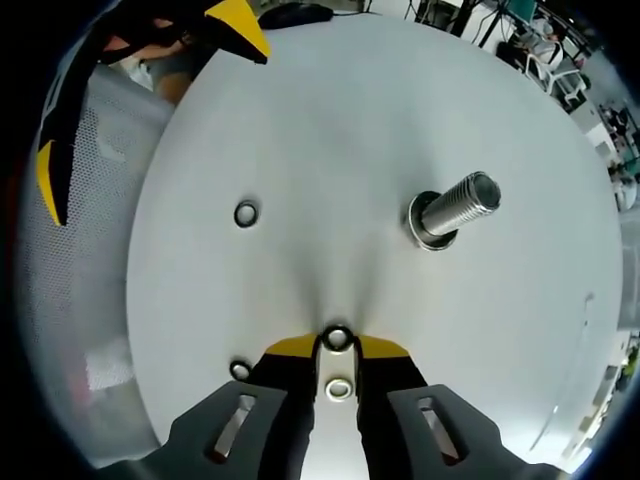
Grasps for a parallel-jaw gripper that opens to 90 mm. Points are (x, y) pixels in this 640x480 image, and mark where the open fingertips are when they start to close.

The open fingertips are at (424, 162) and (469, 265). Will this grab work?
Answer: Yes

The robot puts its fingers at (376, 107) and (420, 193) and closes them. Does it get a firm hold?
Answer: No

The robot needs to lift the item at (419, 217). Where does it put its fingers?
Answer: [[432, 162], [465, 264]]

